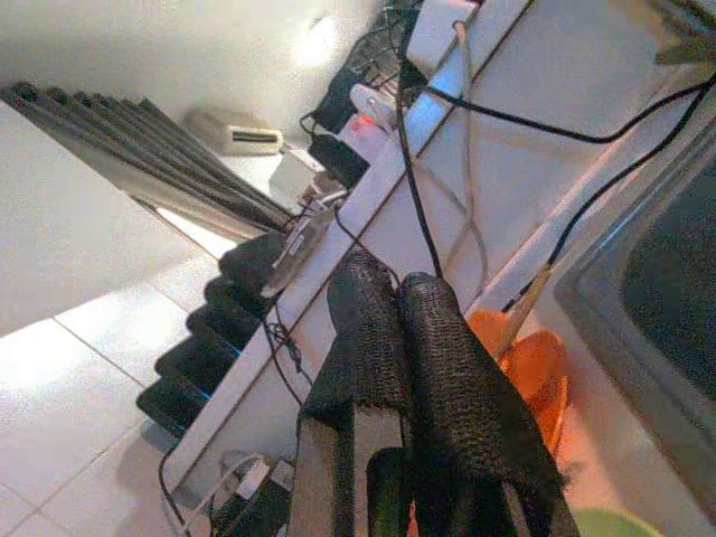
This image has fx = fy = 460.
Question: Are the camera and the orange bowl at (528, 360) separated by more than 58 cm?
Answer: No

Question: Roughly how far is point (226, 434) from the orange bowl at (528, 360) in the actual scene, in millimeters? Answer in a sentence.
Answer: The 3D distance between point (226, 434) and the orange bowl at (528, 360) comes to 498 mm.

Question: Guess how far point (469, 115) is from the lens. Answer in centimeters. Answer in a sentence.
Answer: The distance between the lens and point (469, 115) is 47.6 cm.

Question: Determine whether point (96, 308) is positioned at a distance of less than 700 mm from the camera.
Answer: No

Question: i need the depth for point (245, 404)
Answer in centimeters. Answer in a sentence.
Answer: The distance from the camera to point (245, 404) is 65.9 cm.

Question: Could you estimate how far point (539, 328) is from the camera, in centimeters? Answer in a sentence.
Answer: The estimated depth of point (539, 328) from the camera is 43.8 cm.

